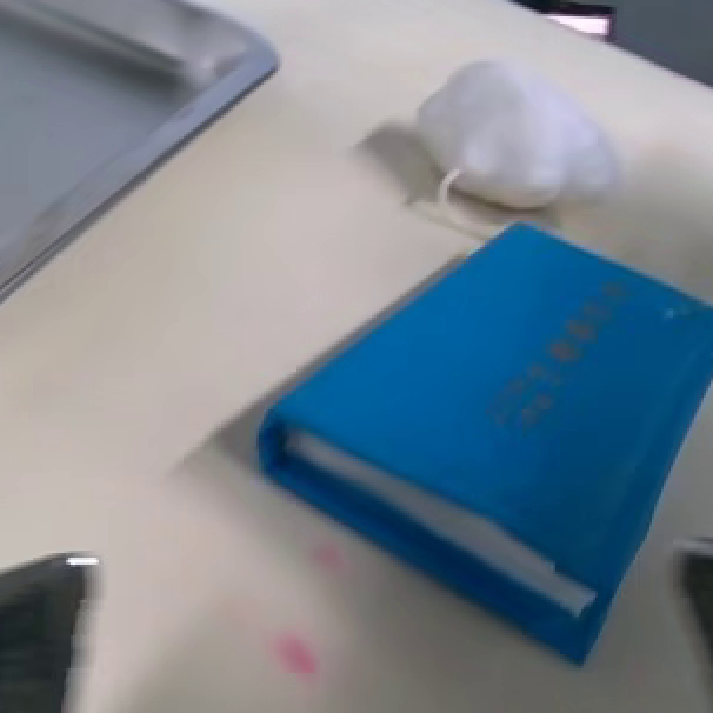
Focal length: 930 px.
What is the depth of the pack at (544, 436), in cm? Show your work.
Actual size ≈ 8.3 cm
Opposite edges: (353, 343), (660, 492)
Size in the image = √((660 - 353)² + (492 - 343)²) = 341 px
Distance from the camera = focal length × actual size / size in the image = 930 × 8.3 / 341 = 22.6 cm
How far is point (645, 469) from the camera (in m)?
0.224
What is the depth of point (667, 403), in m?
0.252
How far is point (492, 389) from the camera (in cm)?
23.6
